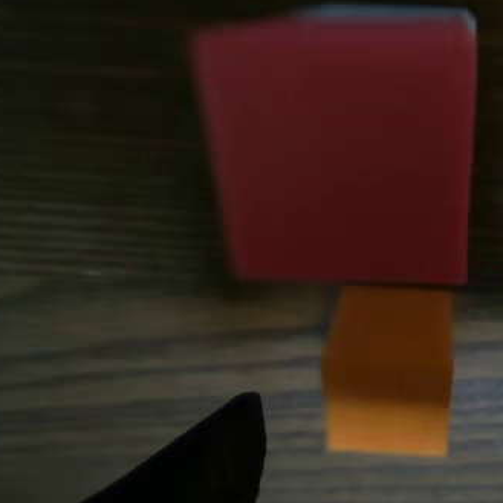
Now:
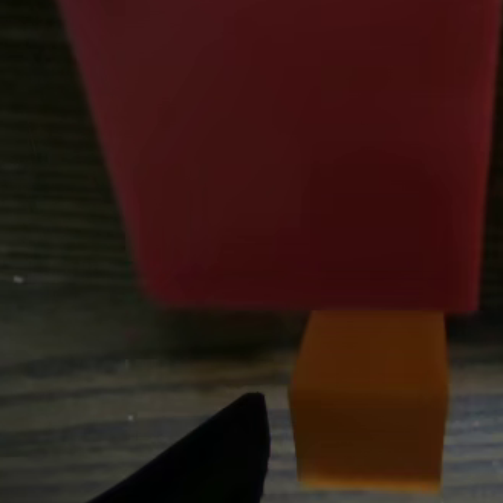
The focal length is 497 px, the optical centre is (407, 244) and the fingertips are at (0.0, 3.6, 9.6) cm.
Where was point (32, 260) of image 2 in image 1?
[103, 256]
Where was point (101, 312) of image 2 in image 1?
[158, 301]
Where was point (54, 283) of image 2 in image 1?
[119, 276]
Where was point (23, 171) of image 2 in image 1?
[102, 182]
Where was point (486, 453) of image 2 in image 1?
[490, 431]
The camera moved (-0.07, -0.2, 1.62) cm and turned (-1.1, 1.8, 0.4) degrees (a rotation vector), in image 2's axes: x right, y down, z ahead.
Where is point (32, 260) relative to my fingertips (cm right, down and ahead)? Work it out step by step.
Same point in image 1: (103, 256)
Lens distortion: small
Corrected for the turn = (103, 256) rotated by (1.1, -1.8, -0.4) degrees = (81, 249)
Shift in x = 81 − 32 = 49 px
Pixels from centre = 81 − 407 = -326 px
Depth = (focal length × move right − pixels from centre × move ahead) ÷ shift = (497 × (-0.07) − (-326) × 1.62) ÷ 49 = (-34.79 − (-528.12)) ÷ 49 = 493.33 ÷ 49 = 10.1 cm
Right of the camera = (x − centre x) × depth ÷ focal length = (32 − 407) × 10.1 ÷ 497 = -7.6 cm
Down from the camera = (y − centre y) × depth ÷ focal length = (260 − 244) × 10.1 ÷ 497 = 0.3 cm
From the fingertips = (right, down, depth) − fingertips = (-7.6, 0.3, 10.1) − (0.0, 3.6, 9.6) = (-7.6, -3.3, 0.5) cm
Between the fingers? no
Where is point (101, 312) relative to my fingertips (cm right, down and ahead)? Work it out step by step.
Same point in image 1: (158, 301)
Lens distortion: small
Corrected for the turn = (158, 301) rotated by (1.1, -1.8, -0.4) degrees = (139, 294)
Shift in x = 139 − 101 = 38 px
Pixels from centre = 139 − 407 = -268 px
Depth = (focal length × move right − pixels from centre × move ahead) ÷ shift = (497 × (-0.07) − (-268) × 1.62) ÷ 38 = (-34.79 − (-434.16)) ÷ 38 = 399.37 ÷ 38 = 10.5 cm
Right of the camera = (x − centre x) × depth ÷ focal length = (101 − 407) × 10.5 ÷ 497 = -6.5 cm
Down from the camera = (y − centre y) × depth ÷ focal length = (312 − 244) × 10.5 ÷ 497 = 1.4 cm
From the fingertips = (right, down, depth) − fingertips = (-6.5, 1.4, 10.5) − (0.0, 3.6, 9.6) = (-6.5, -2.2, 0.9) cm
Between the fingers? no
